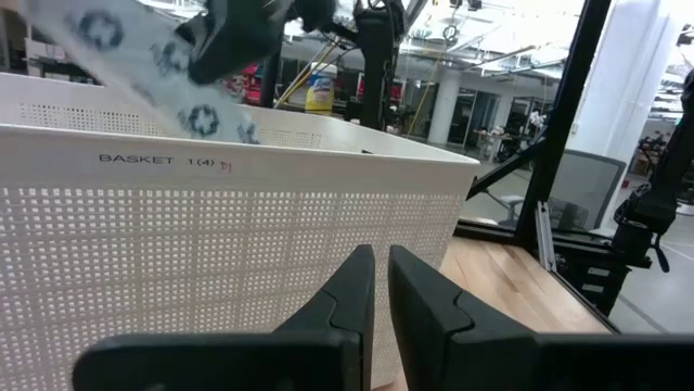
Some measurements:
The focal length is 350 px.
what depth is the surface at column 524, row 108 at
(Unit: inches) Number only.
173.6

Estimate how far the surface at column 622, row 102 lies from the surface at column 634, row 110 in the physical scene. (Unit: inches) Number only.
4.7

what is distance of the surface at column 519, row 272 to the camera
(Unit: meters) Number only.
0.594

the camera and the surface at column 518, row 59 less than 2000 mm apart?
nope

